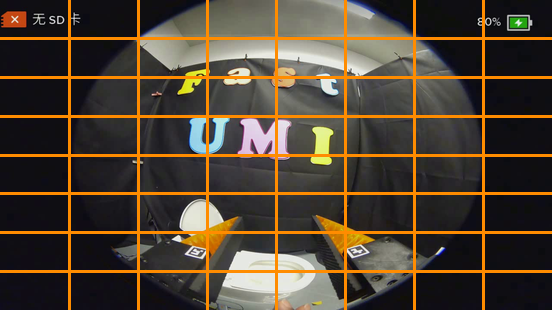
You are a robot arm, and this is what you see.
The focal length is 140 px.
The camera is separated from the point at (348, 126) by 98.5 cm.
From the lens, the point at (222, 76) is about 92.1 cm away.
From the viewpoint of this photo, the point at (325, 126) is 97.2 cm away.
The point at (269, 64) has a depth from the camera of 96.8 cm.
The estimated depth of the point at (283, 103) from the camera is 95.6 cm.
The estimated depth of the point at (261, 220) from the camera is 90.3 cm.
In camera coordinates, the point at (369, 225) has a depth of 75.6 cm.
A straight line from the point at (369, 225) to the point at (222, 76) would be 177.0 cm long.
